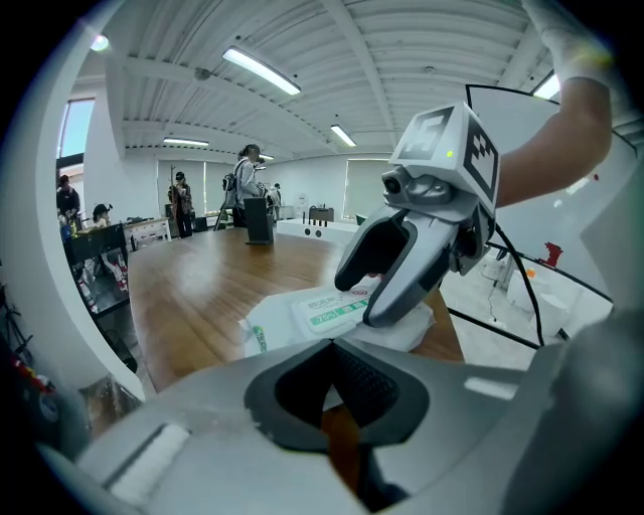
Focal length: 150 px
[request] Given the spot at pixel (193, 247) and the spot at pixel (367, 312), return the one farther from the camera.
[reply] The spot at pixel (193, 247)
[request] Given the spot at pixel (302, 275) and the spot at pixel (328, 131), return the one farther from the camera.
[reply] The spot at pixel (328, 131)
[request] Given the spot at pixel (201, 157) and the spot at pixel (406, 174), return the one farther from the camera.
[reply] The spot at pixel (201, 157)
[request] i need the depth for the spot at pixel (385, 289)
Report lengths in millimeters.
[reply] Roughly 104 mm
